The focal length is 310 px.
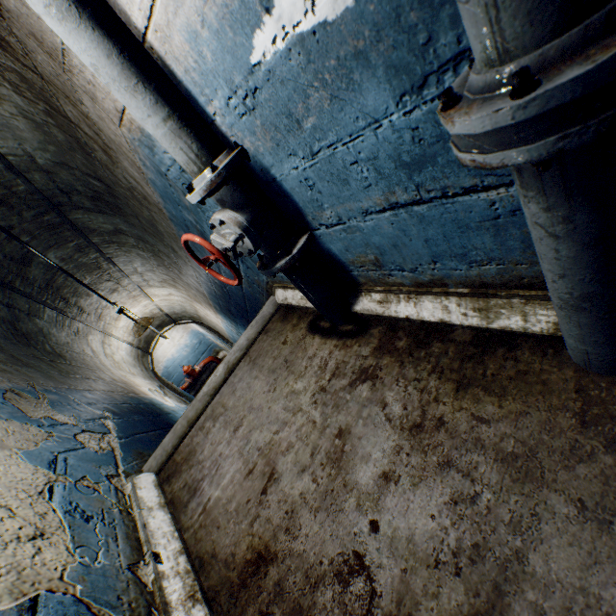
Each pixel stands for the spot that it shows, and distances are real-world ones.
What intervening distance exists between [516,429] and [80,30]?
2024mm

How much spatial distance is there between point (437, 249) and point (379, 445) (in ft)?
2.72

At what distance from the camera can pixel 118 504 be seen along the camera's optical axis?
1.71 meters

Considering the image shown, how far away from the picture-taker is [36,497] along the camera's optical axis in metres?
1.37

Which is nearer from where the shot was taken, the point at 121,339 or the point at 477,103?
the point at 477,103

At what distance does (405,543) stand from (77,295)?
4.62 metres

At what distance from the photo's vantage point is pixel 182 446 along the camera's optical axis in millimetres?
2186

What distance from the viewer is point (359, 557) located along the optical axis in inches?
41.9

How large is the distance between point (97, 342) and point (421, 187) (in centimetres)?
523

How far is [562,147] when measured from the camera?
486 mm

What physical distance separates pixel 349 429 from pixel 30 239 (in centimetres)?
361

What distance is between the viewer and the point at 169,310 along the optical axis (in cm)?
636

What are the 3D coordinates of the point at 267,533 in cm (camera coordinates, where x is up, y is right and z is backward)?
(-98, -18, -134)

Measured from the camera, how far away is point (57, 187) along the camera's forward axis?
9.25 ft

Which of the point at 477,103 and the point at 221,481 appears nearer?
the point at 477,103

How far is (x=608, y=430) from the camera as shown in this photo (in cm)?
88

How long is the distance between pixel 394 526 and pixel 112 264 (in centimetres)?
446

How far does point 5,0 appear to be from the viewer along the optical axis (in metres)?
1.44

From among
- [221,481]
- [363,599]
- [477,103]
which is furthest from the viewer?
[221,481]

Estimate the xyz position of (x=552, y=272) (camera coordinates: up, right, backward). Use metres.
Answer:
(0.09, 0.63, -0.79)

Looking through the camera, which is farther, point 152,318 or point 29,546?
point 152,318

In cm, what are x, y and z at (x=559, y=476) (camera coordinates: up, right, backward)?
(-48, 72, -88)

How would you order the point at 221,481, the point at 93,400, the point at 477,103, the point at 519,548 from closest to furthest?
1. the point at 477,103
2. the point at 519,548
3. the point at 221,481
4. the point at 93,400
